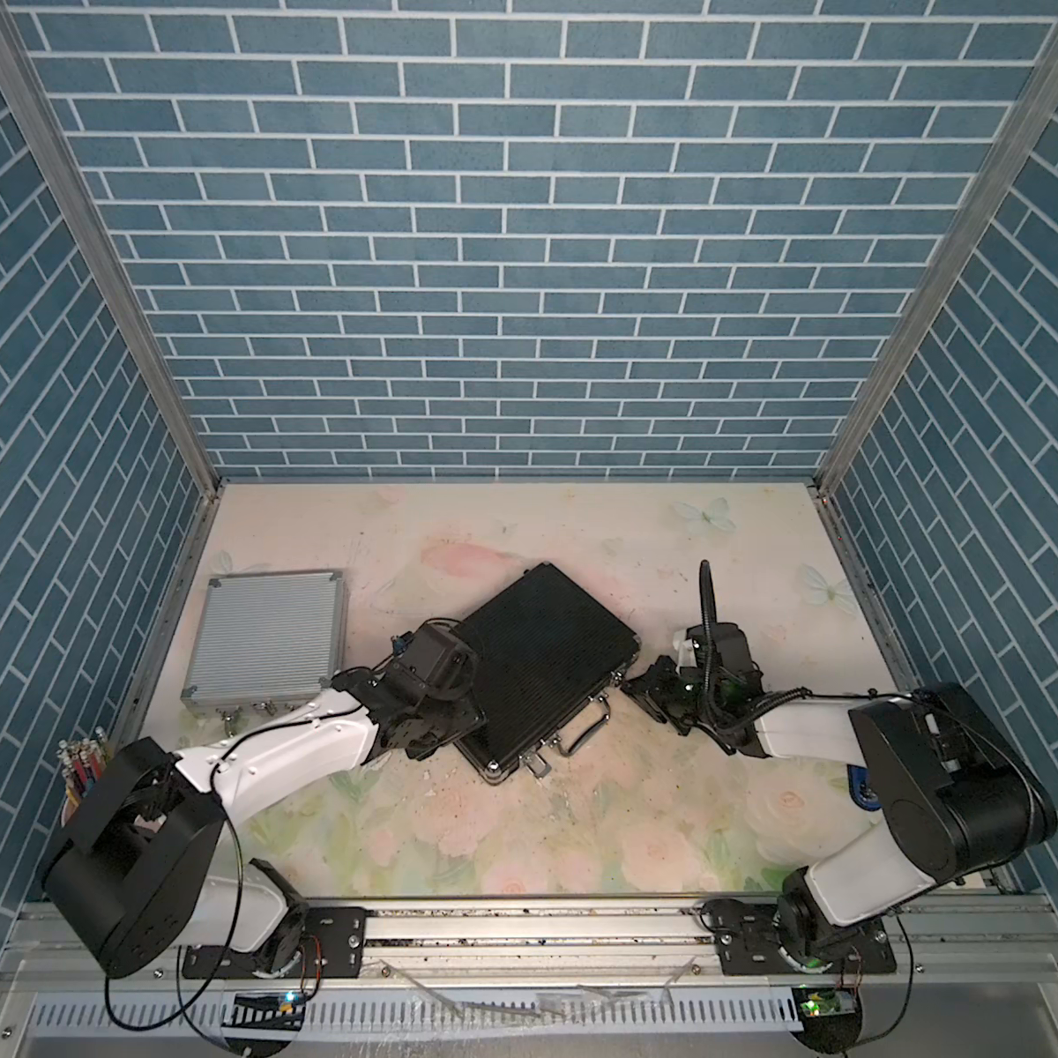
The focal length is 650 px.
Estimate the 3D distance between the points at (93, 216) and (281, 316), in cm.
26.3
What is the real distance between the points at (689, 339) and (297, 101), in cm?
64.3
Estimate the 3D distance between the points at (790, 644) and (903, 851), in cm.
54.8
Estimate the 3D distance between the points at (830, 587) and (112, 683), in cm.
114.9
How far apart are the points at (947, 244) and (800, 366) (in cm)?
24.5
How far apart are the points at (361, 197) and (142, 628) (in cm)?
74.2
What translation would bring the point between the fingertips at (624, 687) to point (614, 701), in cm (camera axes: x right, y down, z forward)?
-1.7, 1.8, -1.0
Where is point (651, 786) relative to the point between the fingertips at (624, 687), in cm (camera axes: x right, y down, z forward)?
2.0, 11.5, -8.1
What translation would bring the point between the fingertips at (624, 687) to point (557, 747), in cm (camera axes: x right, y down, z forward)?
-10.6, 6.5, -7.3
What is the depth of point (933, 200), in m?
0.879
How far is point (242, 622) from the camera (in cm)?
97.0
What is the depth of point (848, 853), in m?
0.595
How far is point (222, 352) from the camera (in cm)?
105.5
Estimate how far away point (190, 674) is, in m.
0.908
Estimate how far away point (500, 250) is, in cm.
92.5
